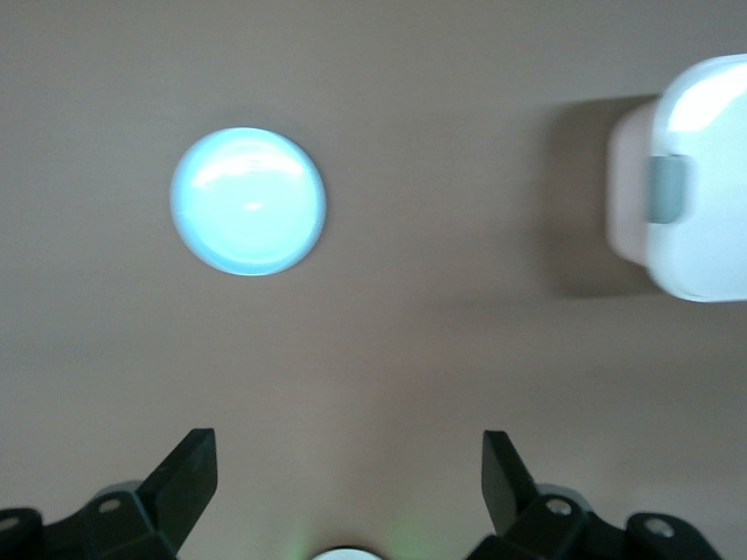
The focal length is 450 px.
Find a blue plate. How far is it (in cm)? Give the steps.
Location: (248, 202)
Edges: (170, 201), (326, 201)
Span in the image = 326 - 170 = 156 px
Real span ≈ 19.6 cm
Distance = focal length * real span / span in the image = 450 * 19.6 / 156 = 56.5 cm
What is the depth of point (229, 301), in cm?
61.3
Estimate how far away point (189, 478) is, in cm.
13.0
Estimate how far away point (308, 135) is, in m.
0.57
